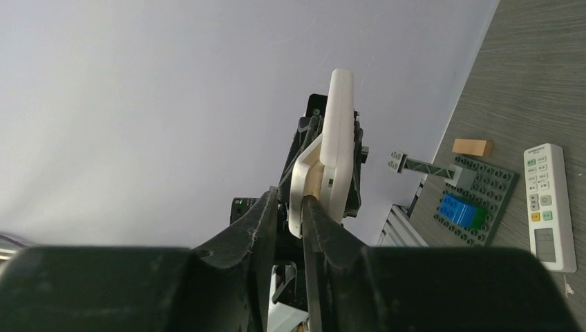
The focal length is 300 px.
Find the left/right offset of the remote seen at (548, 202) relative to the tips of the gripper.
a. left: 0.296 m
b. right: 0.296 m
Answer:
b. right: 0.296 m
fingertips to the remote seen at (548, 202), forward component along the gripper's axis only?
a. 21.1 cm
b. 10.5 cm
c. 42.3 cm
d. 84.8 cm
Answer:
b. 10.5 cm
